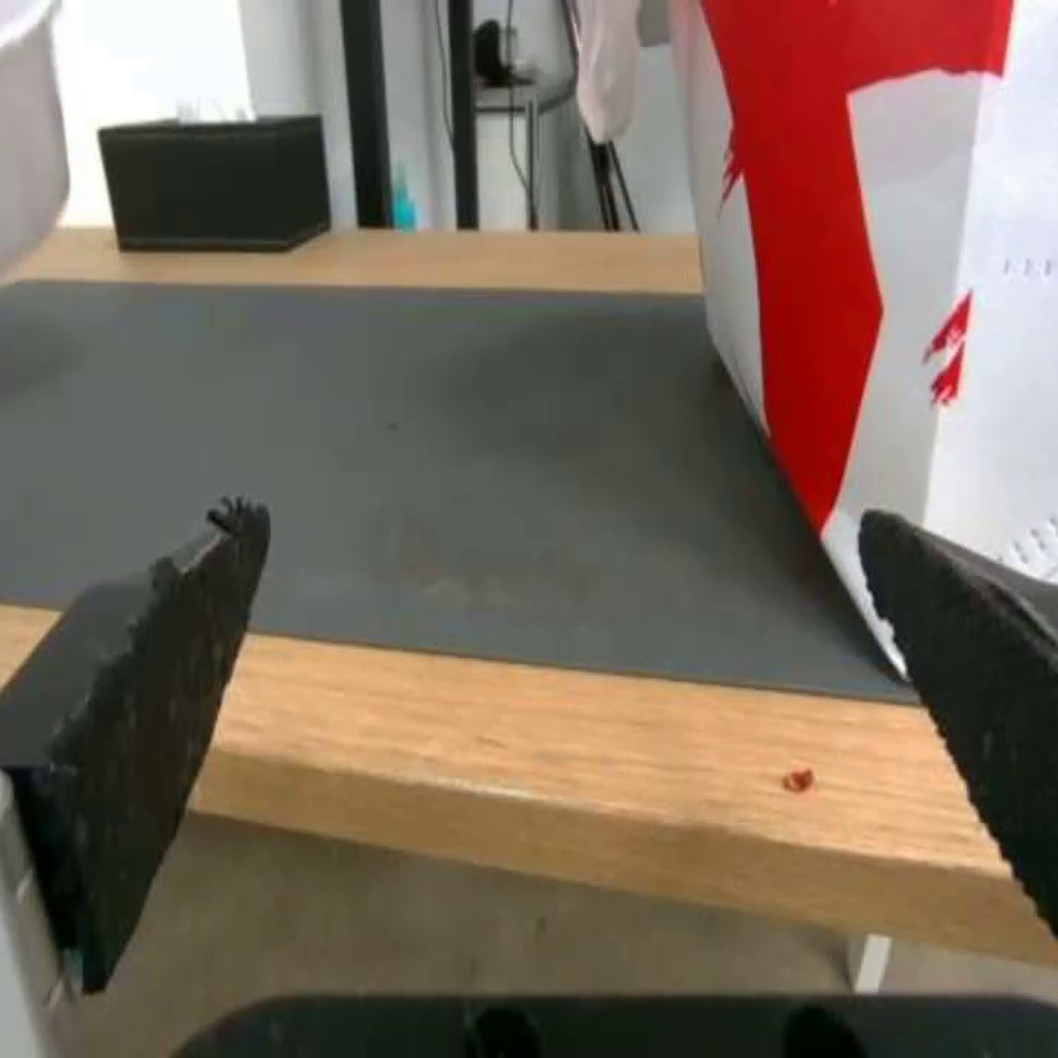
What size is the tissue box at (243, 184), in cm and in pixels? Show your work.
Actual size ≈ 23.2 cm
Edges: (109, 189), (326, 182)
Size in pixels = sqrt((326 - 109)^2 + (189 - 182)^2) = 217 px
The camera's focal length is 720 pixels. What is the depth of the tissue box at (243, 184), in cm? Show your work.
Depth = focal length * actual size / size in pixels = 720 * 23.2 / 217 = 77.0 cm
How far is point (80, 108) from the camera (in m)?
0.882
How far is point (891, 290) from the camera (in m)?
0.216
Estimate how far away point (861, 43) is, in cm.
20.7
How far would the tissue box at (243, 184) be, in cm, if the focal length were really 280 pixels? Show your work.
Depth = focal length * actual size / size in pixels = 280 * 23.2 / 217 = 29.9 cm
